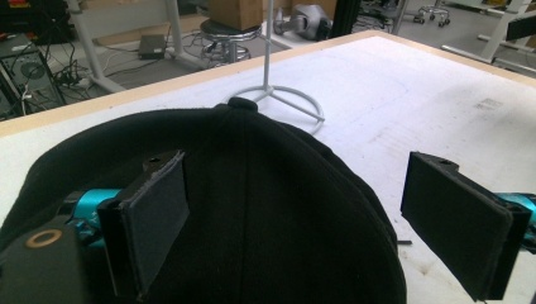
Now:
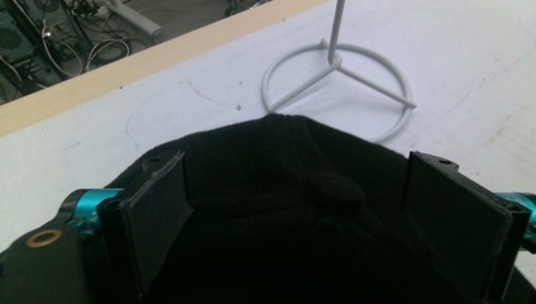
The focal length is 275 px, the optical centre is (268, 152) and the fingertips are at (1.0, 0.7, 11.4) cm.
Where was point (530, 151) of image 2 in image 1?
[397, 145]
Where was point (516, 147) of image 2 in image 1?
[389, 143]
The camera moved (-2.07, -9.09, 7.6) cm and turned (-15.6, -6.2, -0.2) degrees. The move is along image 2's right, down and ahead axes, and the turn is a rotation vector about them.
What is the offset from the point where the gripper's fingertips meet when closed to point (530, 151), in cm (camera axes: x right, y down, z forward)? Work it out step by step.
Same point in image 1: (397, 145)
Lens distortion: small
With the camera's turn undone = (397, 145) rotated by (15.6, 6.2, 0.2) degrees = (443, 65)
Parallax in x = 443 - 530 = -87 px
Pixels from centre = 443 - 268 = 175 px
Depth = (focal length · move right - pixels from centre · move ahead) / parallax = (275 · (-2.07) - 175 · 7.6) / (-87) = (-569.25 - 1330) / (-87) = -1899.25 / (-87) = 21.8 cm
Right of the camera ≈ 21.0 cm
Down from the camera ≈ -0.1 cm
Offset = (right, down, depth) - fingertips = (21.0, -0.1, 21.8) - (1.0, 0.7, 11.4) = (20.0, -0.8, 10.4) cm
Between the fingers? no
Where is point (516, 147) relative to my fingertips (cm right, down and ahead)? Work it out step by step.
Same point in image 1: (389, 143)
Lens distortion: small
With the camera's turn undone = (389, 143) rotated by (15.6, 6.2, 0.2) degrees = (434, 63)
Parallax in y = 63 - 147 = -84 px
Pixels from centre = 63 - 152 = -89 px
Depth = (focal length · move down - pixels from centre · move ahead) / parallax = (275 · (-9.09) - (-89) · 7.6) / (-84) = (-2499.75 - (-676.4)) / (-84) = -1823.35 / (-84) = 21.7 cm
Right of the camera ≈ 19.8 cm
Down from the camera ≈ -0.4 cm
Offset = (right, down, depth) - fingertips = (19.8, -0.4, 21.7) - (1.0, 0.7, 11.4) = (18.8, -1.1, 10.3) cm
Between the fingers? no
